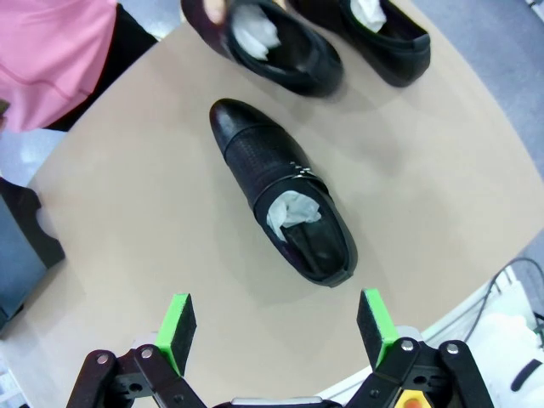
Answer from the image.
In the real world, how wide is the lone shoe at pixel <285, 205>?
74 millimetres
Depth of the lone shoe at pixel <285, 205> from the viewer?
322 millimetres
